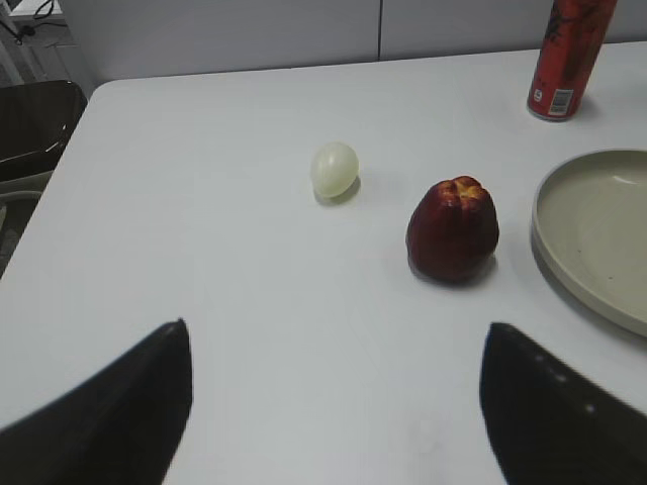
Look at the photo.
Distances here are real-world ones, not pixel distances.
point-to-point distance the point at (332, 321)–the point at (347, 285): 3.9 cm
3D dist the point at (495, 186) to the point at (365, 350): 23.2 cm
estimated depth of the point at (365, 350): 38.9 cm
depth of the point at (332, 321): 40.9 cm
more distant: the point at (495, 186) or the point at (347, 285): the point at (495, 186)
less depth (the point at (11, 282) vs the point at (185, 464)): the point at (185, 464)
the point at (297, 23) z distance from camera: 67.0 cm
